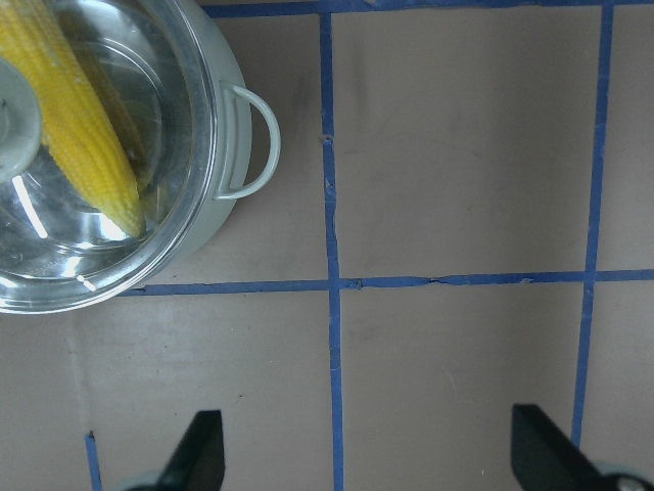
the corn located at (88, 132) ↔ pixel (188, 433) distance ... 10.4 in.
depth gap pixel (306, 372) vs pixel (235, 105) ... 6.1 in.
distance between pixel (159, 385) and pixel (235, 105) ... 11.5 in.
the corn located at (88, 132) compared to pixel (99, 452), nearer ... The corn located at (88, 132).
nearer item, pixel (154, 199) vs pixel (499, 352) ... Pixel (154, 199).
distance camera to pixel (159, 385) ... 18.0 in.
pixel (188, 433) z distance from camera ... 5.1 in.
